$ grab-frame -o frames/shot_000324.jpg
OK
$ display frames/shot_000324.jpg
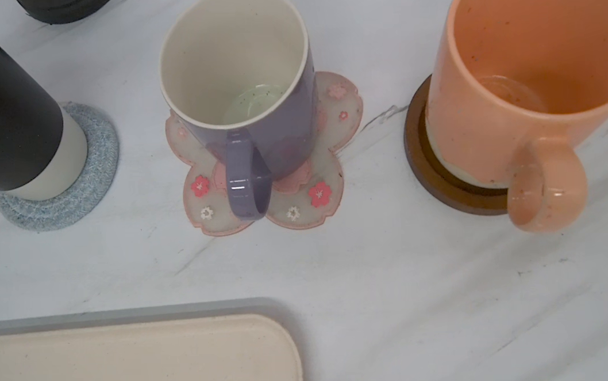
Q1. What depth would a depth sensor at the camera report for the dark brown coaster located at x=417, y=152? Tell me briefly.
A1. Close to 0.268 metres.

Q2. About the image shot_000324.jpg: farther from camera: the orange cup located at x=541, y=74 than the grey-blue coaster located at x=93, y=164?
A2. no

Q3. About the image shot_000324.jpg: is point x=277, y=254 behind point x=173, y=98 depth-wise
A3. yes

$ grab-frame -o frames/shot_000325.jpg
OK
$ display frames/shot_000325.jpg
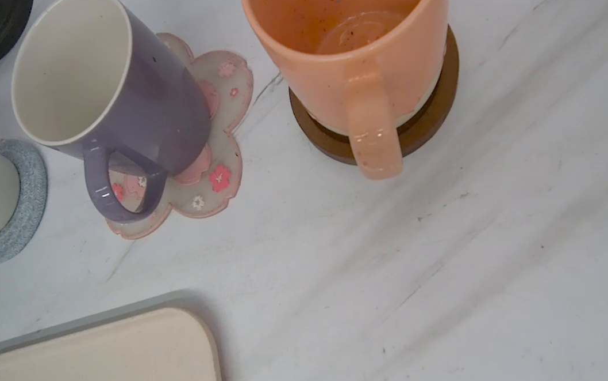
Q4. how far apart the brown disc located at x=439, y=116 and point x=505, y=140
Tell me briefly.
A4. Straight line: 0.040 metres.

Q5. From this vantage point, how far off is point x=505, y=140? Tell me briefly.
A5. Approximately 0.226 metres.

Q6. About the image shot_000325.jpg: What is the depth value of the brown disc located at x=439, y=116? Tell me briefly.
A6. Roughly 0.232 metres from the viewpoint.

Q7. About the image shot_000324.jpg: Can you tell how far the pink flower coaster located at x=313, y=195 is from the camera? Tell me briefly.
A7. The pink flower coaster located at x=313, y=195 sits about 0.278 metres away.

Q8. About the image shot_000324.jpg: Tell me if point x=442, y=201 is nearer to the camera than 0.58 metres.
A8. yes

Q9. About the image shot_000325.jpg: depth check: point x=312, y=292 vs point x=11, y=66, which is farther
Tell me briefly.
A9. The farther one is point x=11, y=66.

